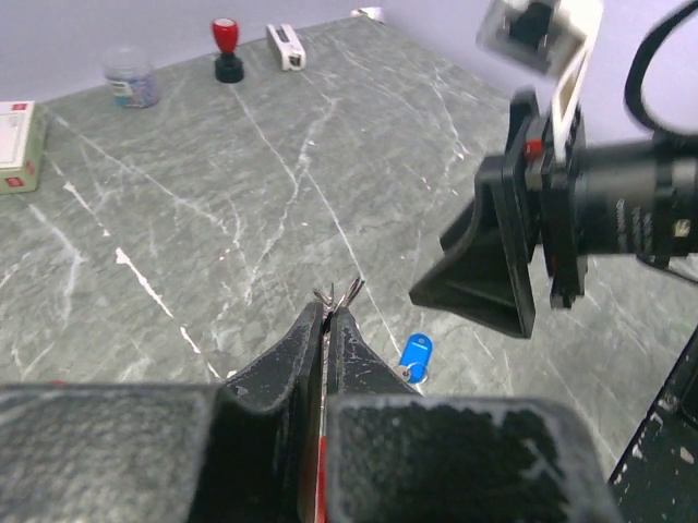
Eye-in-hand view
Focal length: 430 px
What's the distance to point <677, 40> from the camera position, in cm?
54.0

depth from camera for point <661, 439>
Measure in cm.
34.7

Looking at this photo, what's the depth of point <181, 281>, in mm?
390

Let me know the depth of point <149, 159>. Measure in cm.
48.6

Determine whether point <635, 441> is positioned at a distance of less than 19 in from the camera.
yes

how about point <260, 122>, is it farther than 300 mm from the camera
yes

